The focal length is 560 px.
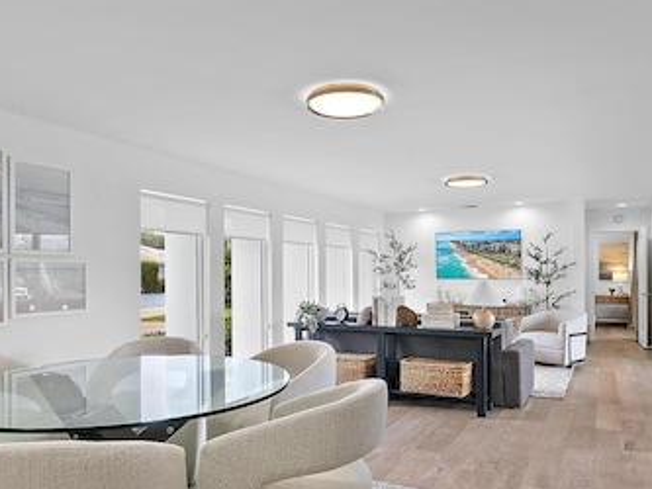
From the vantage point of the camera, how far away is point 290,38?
2.74 m

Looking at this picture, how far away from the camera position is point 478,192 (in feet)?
25.3

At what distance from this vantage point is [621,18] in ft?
8.34

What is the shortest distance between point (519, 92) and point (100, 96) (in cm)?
261

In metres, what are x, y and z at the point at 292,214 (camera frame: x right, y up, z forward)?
(-0.43, 0.37, 7.23)

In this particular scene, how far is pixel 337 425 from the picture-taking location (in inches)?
71.8

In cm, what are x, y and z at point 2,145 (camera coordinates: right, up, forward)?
(-217, 65, 379)

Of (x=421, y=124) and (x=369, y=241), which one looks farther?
(x=369, y=241)

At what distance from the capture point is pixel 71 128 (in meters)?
4.25

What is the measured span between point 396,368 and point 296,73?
3.17 meters

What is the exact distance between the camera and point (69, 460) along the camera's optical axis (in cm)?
141

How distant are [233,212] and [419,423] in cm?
309

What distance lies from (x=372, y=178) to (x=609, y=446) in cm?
376

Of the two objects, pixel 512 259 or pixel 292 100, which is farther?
pixel 512 259

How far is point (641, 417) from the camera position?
4.57 m

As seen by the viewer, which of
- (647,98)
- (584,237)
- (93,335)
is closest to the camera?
(647,98)

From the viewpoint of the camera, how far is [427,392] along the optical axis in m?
4.97

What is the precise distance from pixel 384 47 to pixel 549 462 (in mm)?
2719

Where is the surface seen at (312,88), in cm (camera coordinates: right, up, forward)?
(-8, 92, 342)

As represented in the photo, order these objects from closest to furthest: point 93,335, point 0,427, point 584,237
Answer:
point 0,427 → point 93,335 → point 584,237

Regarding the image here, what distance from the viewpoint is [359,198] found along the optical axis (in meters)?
8.21

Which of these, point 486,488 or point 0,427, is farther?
point 486,488

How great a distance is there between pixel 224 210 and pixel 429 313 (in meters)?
2.41
